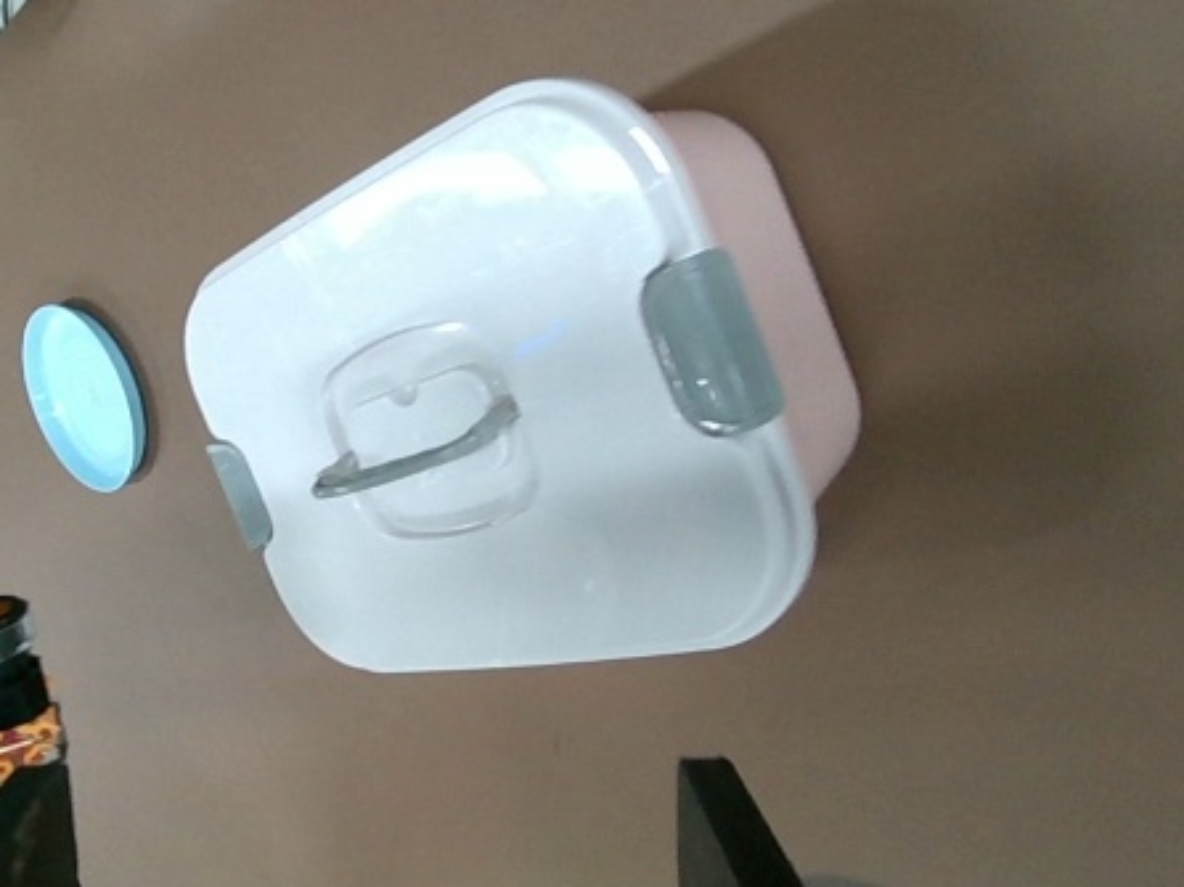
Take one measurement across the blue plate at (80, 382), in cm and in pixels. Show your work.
True size: about 18.2 cm
Edge pixels: (48, 305), (120, 484)
Apparent size = sqrt((120 - 48)^2 + (484 - 305)^2) = 193 px
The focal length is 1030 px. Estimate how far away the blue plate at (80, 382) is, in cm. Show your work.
Distance from the camera = focal length * true size / apparent size = 1030 * 18.2 / 193 = 97.1 cm
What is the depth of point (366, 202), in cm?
45.2
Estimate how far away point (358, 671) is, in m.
0.843
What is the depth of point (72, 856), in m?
0.148
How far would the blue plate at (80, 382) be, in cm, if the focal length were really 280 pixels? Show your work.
Distance from the camera = focal length * true size / apparent size = 280 * 18.2 / 193 = 26.4 cm
